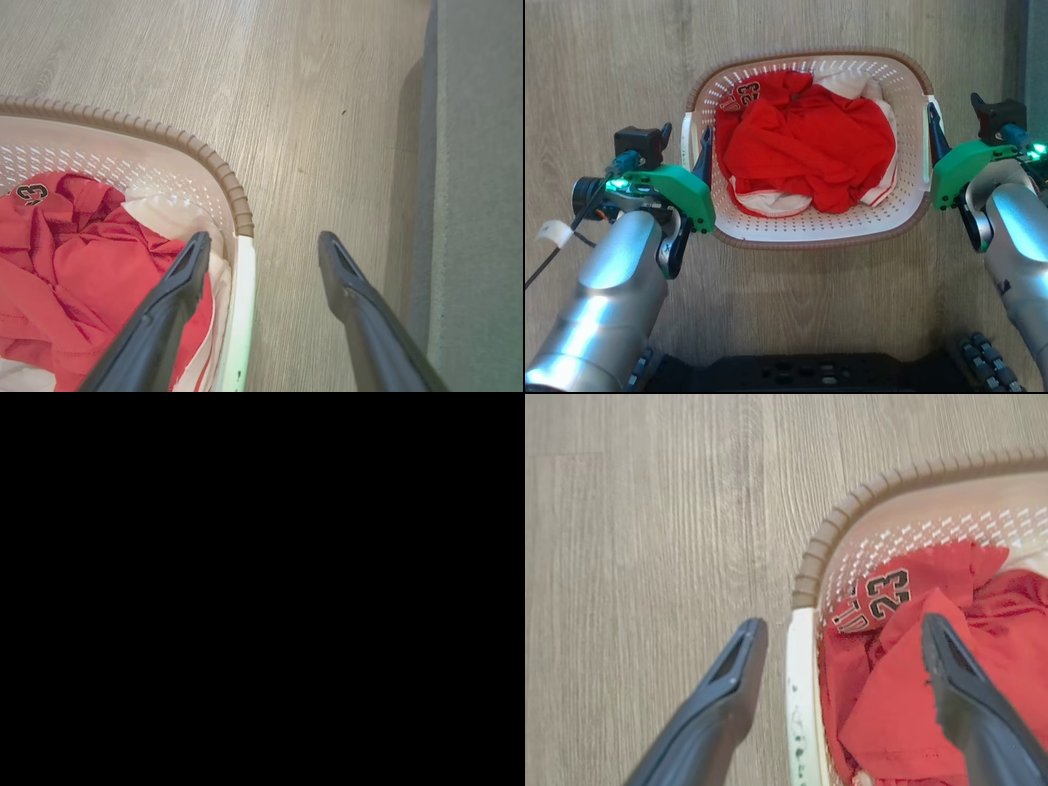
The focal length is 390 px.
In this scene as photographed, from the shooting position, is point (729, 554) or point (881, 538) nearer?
point (881, 538)

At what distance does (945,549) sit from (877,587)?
53 millimetres

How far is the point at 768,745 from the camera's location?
306 millimetres

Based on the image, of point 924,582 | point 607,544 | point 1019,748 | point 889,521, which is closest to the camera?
point 1019,748

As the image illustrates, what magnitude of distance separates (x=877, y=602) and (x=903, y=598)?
0.063 ft

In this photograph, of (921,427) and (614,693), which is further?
(921,427)

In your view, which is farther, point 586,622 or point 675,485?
point 675,485

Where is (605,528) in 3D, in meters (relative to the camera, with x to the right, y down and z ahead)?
(-0.144, -0.050, 0.341)

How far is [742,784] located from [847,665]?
0.405ft

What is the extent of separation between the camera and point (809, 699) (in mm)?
155

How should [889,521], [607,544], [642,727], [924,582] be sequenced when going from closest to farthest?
1. [889,521]
2. [924,582]
3. [642,727]
4. [607,544]

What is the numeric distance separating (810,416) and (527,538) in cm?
25.5

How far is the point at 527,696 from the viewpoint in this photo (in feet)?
1.013

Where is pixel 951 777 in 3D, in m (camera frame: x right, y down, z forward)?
(0.100, 0.115, 0.226)

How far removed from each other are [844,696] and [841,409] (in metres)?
0.267

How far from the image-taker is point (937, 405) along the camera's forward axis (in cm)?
36.6

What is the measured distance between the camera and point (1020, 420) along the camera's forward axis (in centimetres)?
36.3

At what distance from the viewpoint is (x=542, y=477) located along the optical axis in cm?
35.3

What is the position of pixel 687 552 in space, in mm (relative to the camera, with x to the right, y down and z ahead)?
(-80, -32, 338)

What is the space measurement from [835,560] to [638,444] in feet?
0.820

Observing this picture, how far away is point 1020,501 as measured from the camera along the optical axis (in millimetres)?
228

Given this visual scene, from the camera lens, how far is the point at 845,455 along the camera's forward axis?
1.167ft

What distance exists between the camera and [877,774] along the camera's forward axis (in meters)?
0.240
